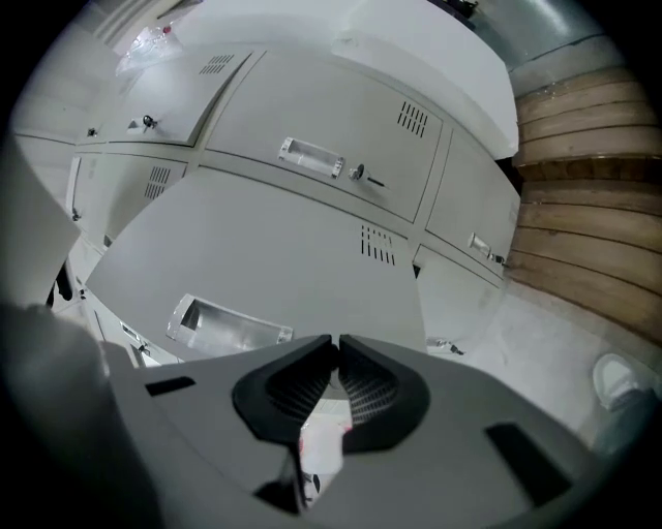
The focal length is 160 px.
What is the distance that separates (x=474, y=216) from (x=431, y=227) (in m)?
0.15

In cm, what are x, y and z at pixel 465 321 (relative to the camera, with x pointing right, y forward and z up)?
(41.0, 38.3, -18.9)

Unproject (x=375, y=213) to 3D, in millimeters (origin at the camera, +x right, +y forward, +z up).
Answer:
(76, 271, 87)

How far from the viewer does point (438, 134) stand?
0.24m

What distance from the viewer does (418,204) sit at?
276 millimetres

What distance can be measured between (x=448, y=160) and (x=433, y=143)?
0.166ft

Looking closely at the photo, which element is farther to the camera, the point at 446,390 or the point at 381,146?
the point at 381,146

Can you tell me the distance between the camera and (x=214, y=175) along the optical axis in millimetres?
206

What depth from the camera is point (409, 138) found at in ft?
0.80

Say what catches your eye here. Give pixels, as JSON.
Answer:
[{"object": "recessed handle", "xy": [229, 323]}]

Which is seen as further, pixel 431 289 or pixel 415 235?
pixel 431 289

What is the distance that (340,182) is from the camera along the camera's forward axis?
251 mm

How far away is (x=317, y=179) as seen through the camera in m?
0.24

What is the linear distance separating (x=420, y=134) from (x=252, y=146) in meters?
0.32

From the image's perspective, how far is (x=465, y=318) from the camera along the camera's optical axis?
379mm

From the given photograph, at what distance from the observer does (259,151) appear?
218mm

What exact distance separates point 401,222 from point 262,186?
0.847 feet

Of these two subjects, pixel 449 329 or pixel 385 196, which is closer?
pixel 385 196
